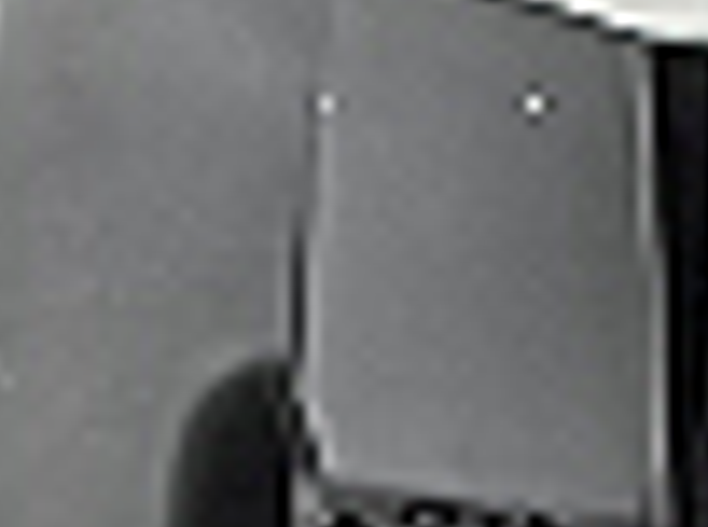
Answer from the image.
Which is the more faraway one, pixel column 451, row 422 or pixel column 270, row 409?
Pixel column 451, row 422
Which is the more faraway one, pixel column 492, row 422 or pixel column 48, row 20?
Pixel column 492, row 422
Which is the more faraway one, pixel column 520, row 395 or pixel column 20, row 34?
Pixel column 520, row 395
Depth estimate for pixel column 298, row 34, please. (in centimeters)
48.4 centimetres
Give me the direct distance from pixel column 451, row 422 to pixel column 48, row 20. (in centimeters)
21.9 centimetres
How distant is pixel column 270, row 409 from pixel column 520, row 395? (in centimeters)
13.1 centimetres
